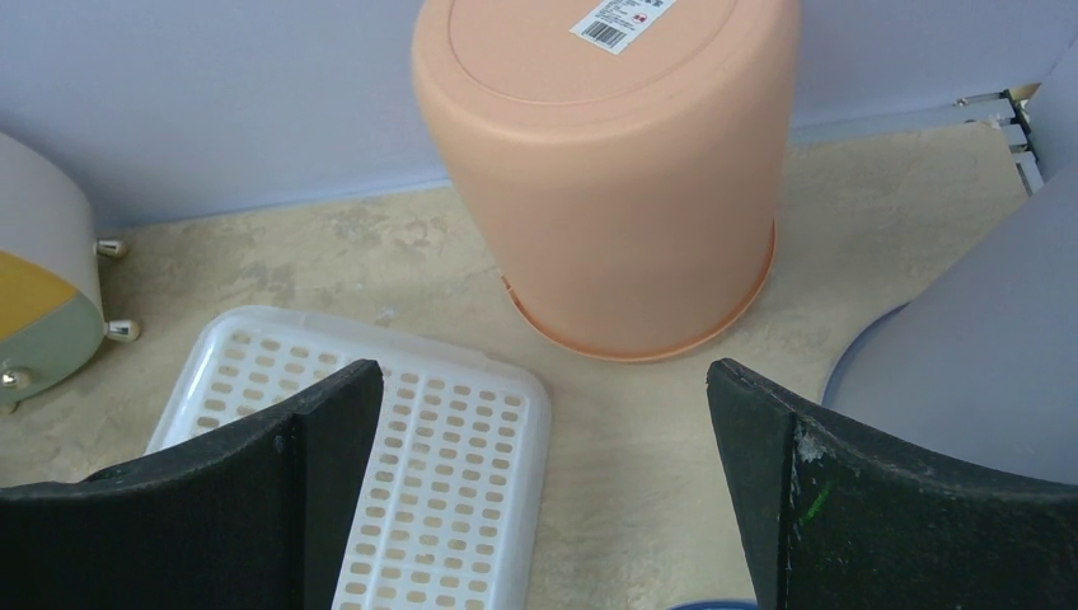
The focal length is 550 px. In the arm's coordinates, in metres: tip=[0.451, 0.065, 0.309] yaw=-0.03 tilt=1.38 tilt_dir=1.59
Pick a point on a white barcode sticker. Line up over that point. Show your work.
White barcode sticker: pixel (600, 28)
Where the gripper would land: (642, 511)
Gap right in the picture ≈ 0.019 m, after correcting for the viewing angle (in raw pixels, the point is left of the landing spot)
Gap up in the picture ≈ 0.187 m
Picture right, in the arm's axes = (cos(yaw), sin(yaw)) = (cos(-0.03), sin(-0.03)) = (1.000, -0.030)
Picture up, in the arm's axes = (-sin(yaw), cos(yaw)) = (0.030, 1.000)
Move = gap right * picture right + gap up * picture up = 0.019 * (1.000, -0.030) + 0.187 * (0.030, 1.000) = (0.025, 0.186) m
New position = tip + move = (0.451, 0.065) + (0.025, 0.186) = (0.476, 0.251) m
Length of the move = sqrt(0.025^2 + 0.186^2) = 0.188 m
Lined up to begin with (within 0.02 m)? 0.188 >= 0.02, so no
